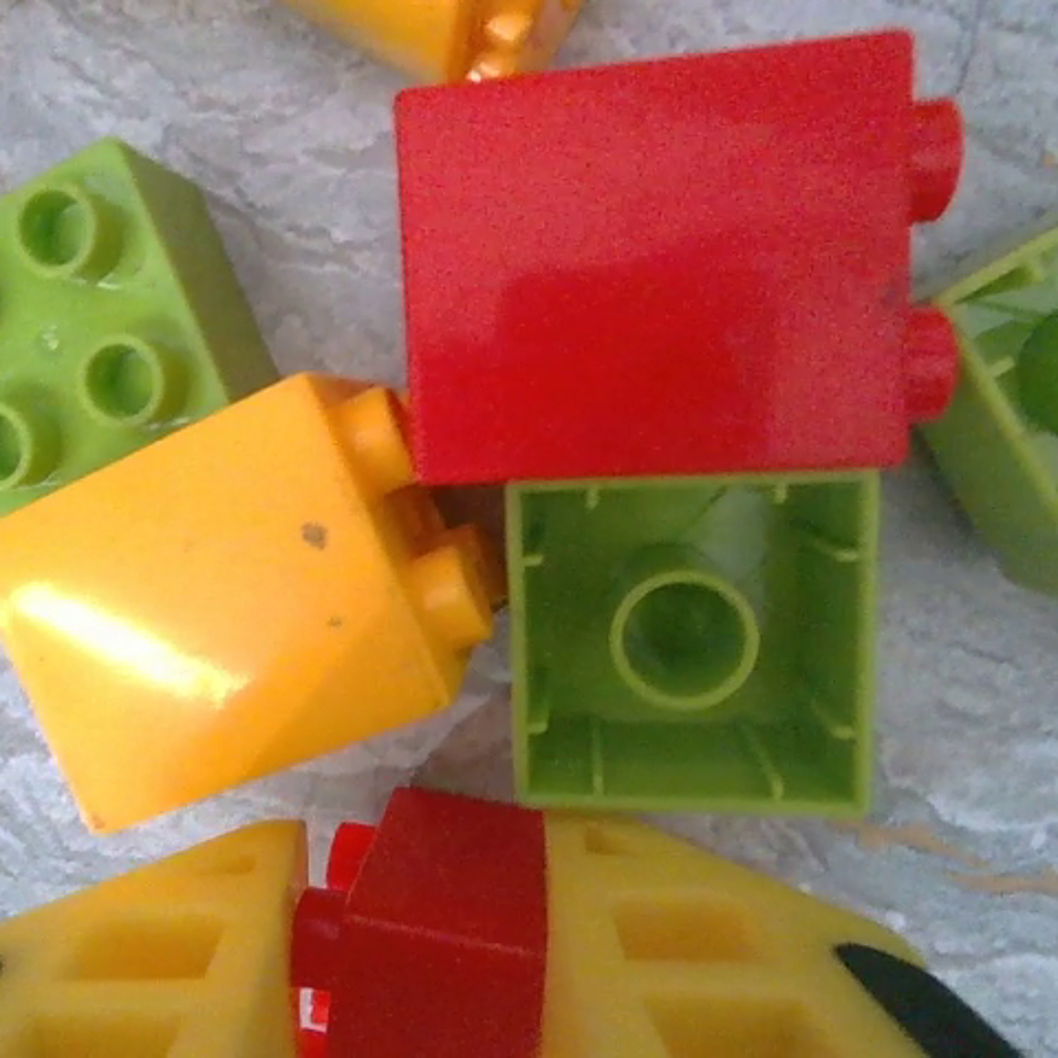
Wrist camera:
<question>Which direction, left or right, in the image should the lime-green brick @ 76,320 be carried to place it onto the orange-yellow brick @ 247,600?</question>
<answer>right</answer>
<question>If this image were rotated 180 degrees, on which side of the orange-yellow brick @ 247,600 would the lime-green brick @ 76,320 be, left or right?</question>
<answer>right</answer>
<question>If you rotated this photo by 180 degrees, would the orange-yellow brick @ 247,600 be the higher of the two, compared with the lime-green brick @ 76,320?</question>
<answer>yes</answer>
